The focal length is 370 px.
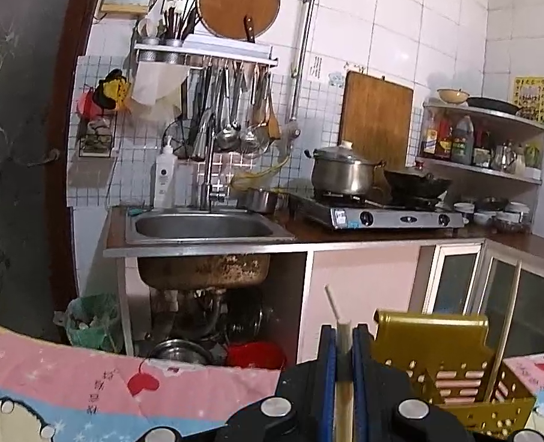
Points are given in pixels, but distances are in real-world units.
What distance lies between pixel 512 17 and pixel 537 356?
233.7cm

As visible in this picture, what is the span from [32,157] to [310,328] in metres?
1.28

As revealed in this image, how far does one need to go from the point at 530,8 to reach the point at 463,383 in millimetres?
2488

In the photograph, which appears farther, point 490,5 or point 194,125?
point 490,5

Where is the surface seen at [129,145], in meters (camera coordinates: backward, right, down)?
(-1.408, -0.585, -0.304)

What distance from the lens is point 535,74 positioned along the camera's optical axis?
168.3cm

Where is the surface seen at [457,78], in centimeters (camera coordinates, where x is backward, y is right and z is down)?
(-197.7, 110.8, -91.4)

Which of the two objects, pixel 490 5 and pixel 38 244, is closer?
pixel 38 244

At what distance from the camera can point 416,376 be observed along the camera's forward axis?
291 millimetres

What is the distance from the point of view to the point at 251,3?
4.672ft

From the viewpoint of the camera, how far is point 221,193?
5.063 feet

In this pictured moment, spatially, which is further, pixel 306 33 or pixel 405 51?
pixel 405 51

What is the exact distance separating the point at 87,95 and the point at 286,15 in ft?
3.02

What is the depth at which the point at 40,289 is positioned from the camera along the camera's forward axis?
1373 mm

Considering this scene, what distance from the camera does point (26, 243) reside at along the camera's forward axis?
1.32 meters

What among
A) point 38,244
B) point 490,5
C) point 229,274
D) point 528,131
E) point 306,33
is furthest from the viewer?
point 490,5

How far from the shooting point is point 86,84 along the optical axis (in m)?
1.28

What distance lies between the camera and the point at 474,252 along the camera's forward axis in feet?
4.89

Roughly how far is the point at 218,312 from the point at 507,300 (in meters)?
1.25

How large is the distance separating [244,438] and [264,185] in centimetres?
156.8

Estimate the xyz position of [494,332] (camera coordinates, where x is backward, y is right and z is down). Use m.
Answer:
(-1.439, 1.016, 0.516)

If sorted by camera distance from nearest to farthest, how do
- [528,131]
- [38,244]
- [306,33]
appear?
[38,244] < [306,33] < [528,131]

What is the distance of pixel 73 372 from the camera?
0.39m
